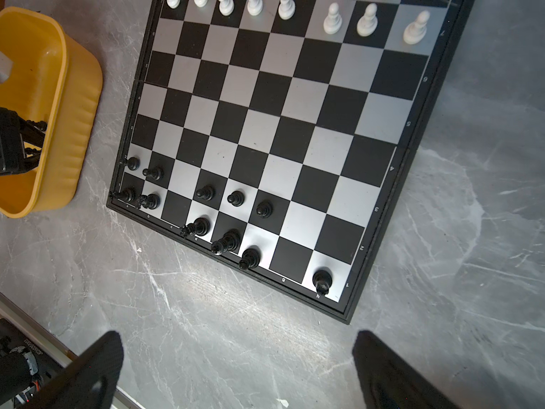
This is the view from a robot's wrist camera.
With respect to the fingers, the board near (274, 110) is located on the right.
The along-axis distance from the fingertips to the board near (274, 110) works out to 20 cm.
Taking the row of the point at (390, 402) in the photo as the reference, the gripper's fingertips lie above it.
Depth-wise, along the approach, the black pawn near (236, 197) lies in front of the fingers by 16 cm.
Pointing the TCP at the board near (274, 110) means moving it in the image up.
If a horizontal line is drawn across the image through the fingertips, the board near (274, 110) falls above it.
